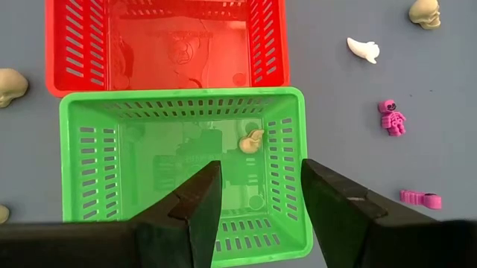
If the arm jogs its gripper a bit to the right in the camera image, does that move it away from or toward the pink skeleton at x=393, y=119? toward
For the slowest grab of the pink skeleton, should the gripper parked at the left or right edge of the picture be used? left
